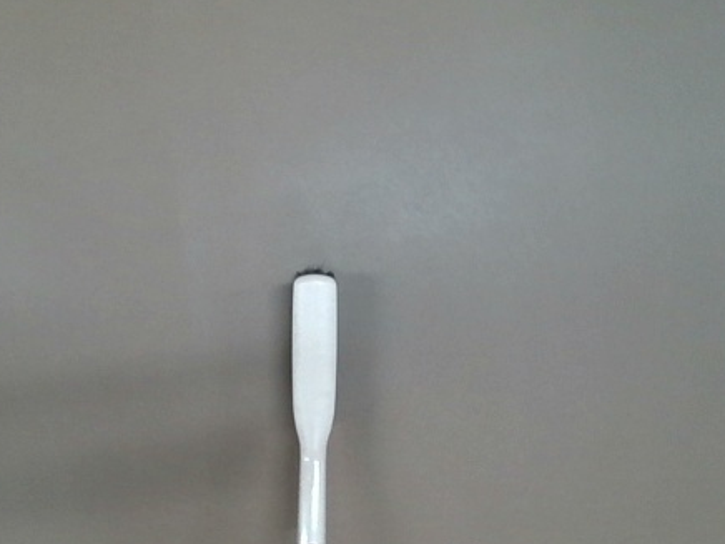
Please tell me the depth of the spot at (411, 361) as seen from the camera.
24.2 in
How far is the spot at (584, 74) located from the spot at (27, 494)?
26.1 in
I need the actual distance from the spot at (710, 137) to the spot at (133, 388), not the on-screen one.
23.1 in
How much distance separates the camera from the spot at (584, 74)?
24.5 in
